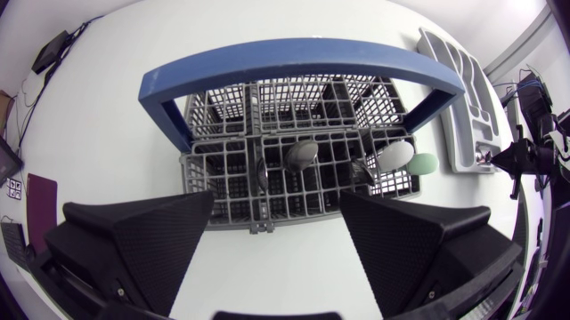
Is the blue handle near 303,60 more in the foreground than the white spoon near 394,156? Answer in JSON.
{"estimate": true}
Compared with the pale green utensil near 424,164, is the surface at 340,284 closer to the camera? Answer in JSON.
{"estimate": false}
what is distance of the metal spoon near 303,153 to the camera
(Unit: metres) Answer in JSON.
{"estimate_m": 0.14}
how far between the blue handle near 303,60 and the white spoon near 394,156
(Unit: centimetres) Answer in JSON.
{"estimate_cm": 12}
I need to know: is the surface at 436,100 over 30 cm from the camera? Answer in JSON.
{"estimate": false}
